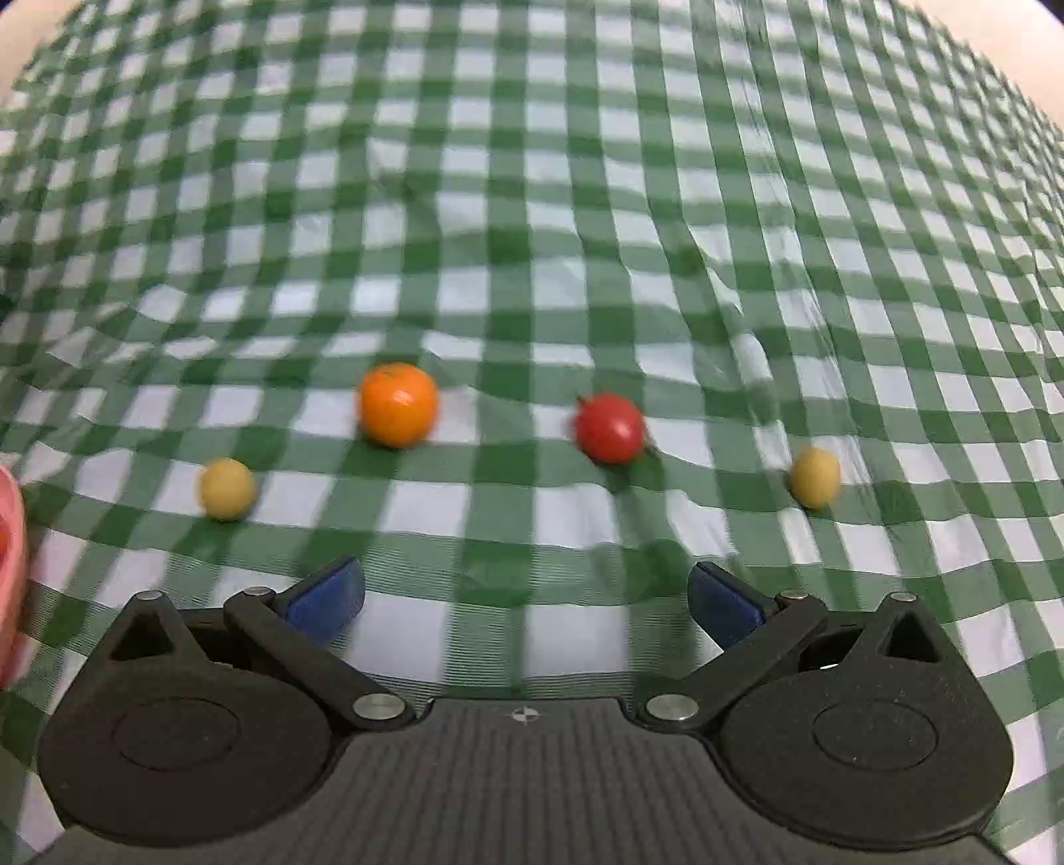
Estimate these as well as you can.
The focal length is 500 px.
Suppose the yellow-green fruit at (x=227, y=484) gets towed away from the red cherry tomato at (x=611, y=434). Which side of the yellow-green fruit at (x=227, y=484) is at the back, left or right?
Right.
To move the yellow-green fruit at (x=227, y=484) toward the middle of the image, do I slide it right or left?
Right.
